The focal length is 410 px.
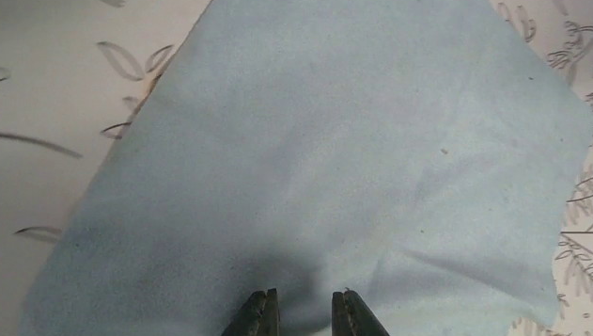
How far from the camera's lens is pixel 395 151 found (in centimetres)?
11.4

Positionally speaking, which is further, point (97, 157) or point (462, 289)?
point (462, 289)

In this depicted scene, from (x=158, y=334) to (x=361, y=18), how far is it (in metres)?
0.093

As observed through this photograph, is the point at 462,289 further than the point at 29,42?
Yes

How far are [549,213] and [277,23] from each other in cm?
11.4

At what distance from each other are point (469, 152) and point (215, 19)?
0.084 meters

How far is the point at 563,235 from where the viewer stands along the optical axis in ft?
0.474

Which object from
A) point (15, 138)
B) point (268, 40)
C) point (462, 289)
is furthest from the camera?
point (462, 289)

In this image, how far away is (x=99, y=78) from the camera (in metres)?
0.084

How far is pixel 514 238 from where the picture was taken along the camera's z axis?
0.439 ft

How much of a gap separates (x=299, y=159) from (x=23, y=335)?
0.068 meters

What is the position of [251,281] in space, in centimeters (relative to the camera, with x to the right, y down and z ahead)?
(-1.1, 2.7, 9.7)

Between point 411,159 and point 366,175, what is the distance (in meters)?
0.016

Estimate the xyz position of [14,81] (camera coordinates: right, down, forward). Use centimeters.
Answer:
(-5.4, -1.7, 7.8)

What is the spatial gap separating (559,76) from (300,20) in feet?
0.333

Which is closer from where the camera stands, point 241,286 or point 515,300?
point 241,286

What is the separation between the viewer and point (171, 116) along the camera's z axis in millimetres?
89

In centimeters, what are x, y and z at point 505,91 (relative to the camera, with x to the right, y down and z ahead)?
(6.8, -2.5, 13.2)

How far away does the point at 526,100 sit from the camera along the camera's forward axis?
136mm

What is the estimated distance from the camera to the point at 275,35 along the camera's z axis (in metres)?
0.099

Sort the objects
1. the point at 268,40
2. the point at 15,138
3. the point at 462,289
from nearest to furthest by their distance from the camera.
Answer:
the point at 15,138
the point at 268,40
the point at 462,289

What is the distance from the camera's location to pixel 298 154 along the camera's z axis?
102 mm

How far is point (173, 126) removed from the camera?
89 mm
